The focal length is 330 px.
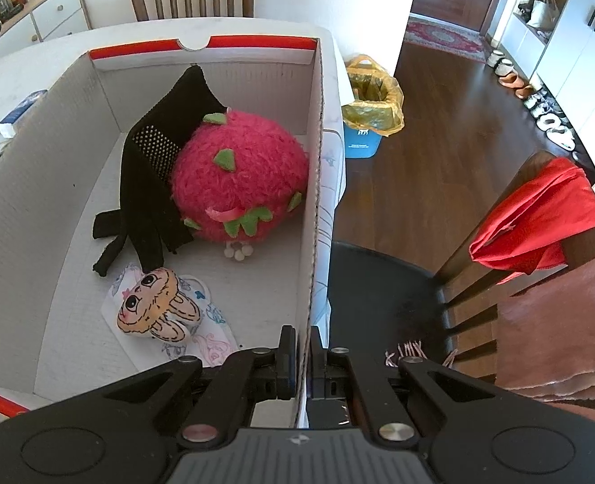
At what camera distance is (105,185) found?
0.901 feet

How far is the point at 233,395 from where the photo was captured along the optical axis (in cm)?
6.7

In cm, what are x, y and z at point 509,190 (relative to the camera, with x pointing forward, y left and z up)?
(38.8, -28.7, 7.2)

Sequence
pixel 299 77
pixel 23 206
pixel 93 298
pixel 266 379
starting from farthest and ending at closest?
pixel 299 77 > pixel 93 298 > pixel 23 206 > pixel 266 379

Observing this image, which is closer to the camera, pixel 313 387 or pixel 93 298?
pixel 313 387

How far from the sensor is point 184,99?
20.4cm

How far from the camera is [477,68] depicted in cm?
182.2

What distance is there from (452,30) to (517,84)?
2.579 ft

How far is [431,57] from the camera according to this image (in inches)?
71.06

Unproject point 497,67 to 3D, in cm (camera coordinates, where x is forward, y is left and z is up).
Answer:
(181.5, -139.6, 124.5)

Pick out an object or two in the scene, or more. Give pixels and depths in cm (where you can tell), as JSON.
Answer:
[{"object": "strawberry plush", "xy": [239, 179], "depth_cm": 19.1}, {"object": "box wall", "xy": [313, 179]}]

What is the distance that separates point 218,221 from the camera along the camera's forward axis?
19.6cm

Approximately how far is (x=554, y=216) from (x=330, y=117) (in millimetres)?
304

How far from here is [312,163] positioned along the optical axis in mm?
191

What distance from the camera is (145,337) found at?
20.9cm

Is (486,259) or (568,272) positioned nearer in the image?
(568,272)

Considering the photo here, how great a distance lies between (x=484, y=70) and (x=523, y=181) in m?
2.09

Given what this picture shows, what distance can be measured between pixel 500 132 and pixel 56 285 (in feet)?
6.18
